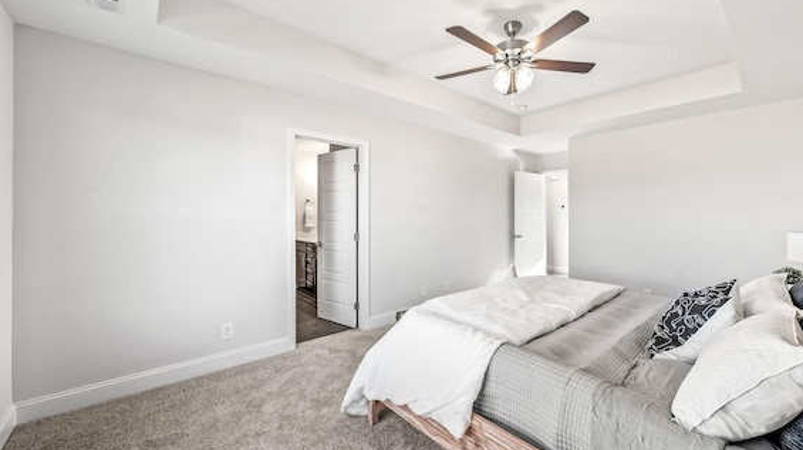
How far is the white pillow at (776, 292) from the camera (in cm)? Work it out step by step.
Opposite edges: (742, 311), (802, 312)
Real size ≈ 33.3 cm
Size in pixels = √((802 − 742)² + (312 − 311)²) = 60 px
Focal length ≈ 350 px
Depth = focal length × real size ÷ size in pixels = 350 × 33.3 ÷ 60 = 194.2 cm
